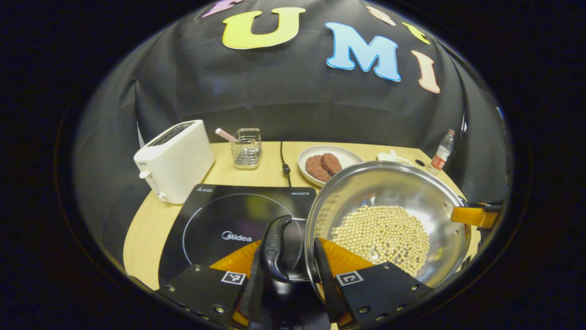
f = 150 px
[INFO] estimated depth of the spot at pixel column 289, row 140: 62 centimeters
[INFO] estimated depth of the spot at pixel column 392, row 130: 58 centimeters
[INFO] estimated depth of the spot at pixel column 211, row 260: 15 centimeters
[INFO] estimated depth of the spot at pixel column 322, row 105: 53 centimeters
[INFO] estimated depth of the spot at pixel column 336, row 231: 18 centimeters
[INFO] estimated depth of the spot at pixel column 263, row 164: 46 centimeters
